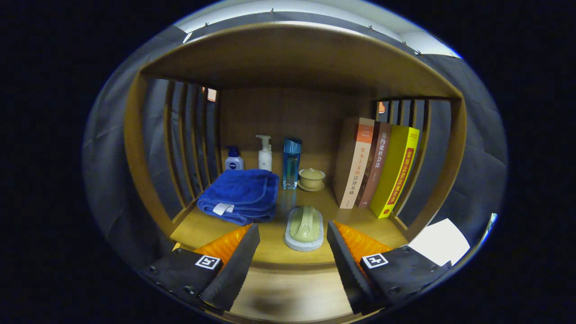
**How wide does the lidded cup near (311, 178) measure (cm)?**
Around 8.0 centimeters

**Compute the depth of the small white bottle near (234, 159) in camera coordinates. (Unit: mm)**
Around 455 millimeters

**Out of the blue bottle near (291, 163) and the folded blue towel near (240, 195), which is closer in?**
The folded blue towel

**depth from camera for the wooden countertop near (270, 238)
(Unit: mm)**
Around 268 millimeters

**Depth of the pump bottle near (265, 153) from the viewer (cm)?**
Around 45.3 centimeters

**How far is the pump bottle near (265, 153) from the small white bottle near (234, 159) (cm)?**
Around 10.8 centimeters

